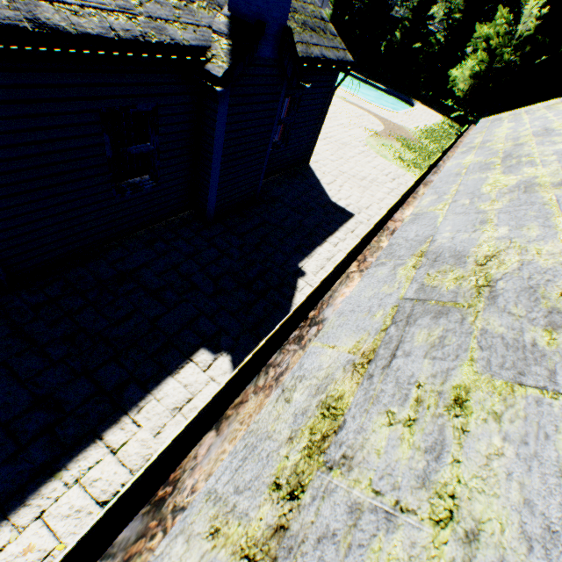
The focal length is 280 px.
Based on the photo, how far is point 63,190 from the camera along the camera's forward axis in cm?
447

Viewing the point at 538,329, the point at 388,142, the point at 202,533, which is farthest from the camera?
the point at 388,142

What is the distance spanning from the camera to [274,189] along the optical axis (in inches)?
363

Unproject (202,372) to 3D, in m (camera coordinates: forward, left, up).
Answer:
(4.57, 1.28, -1.49)

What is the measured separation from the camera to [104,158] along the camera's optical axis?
15.4 ft

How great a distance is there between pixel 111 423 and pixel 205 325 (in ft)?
6.48

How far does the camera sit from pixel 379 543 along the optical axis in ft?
2.04

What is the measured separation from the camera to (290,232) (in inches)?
309

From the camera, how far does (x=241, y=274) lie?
6.27 m

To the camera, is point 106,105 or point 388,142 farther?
point 388,142

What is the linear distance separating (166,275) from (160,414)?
268cm

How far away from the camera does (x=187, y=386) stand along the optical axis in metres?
4.36

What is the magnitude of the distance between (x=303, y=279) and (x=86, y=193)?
454 cm

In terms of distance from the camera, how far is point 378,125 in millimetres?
18875

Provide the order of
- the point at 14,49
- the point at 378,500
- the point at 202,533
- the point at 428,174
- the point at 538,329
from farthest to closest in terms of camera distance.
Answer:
1. the point at 428,174
2. the point at 14,49
3. the point at 538,329
4. the point at 202,533
5. the point at 378,500

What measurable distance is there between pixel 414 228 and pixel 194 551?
224 cm

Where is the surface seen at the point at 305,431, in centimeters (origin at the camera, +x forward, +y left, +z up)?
(92, -8, -49)

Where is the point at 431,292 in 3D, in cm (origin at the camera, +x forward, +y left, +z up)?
(139, -75, -6)

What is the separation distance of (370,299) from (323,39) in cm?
932

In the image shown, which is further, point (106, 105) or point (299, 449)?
point (106, 105)

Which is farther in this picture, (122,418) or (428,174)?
(428,174)

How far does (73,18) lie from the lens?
3309mm

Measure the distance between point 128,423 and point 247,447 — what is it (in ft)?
12.4
